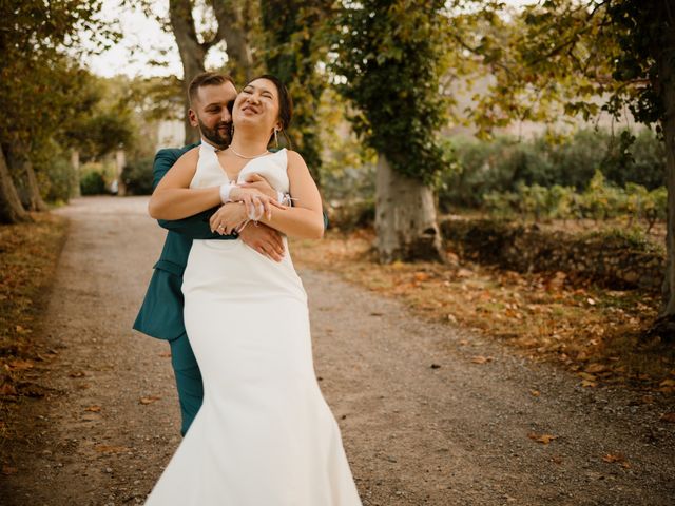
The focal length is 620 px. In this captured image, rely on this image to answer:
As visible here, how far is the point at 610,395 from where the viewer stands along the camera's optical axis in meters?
5.16

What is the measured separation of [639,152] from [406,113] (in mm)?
6613

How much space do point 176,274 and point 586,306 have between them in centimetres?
643

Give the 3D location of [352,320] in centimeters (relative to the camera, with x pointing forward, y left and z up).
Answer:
(806, -20, -88)

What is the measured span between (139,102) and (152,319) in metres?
23.5

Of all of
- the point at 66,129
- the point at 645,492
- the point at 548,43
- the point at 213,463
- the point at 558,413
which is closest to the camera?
the point at 213,463

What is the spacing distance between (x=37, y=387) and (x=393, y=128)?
764cm

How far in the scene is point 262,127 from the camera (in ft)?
9.45

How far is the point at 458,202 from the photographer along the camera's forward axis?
59.2 feet

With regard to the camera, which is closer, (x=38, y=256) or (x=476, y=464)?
(x=476, y=464)

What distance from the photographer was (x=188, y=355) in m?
2.93

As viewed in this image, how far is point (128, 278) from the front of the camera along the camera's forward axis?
10.8 m

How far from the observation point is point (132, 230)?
18.9 meters

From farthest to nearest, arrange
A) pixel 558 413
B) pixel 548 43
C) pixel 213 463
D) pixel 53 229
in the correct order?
pixel 53 229 → pixel 548 43 → pixel 558 413 → pixel 213 463

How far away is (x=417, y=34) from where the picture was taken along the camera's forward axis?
29.2ft

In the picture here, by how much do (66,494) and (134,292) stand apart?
6332mm

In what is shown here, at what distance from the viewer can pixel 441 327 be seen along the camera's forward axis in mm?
7598

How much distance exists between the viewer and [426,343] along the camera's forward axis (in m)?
6.98

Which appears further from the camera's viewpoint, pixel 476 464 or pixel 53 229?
pixel 53 229

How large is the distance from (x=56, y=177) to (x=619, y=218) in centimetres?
2819

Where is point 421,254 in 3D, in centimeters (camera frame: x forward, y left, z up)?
(1165, -157, -3)

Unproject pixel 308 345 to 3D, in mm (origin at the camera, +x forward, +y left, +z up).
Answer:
(2676, 125, -397)

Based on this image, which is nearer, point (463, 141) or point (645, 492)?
point (645, 492)
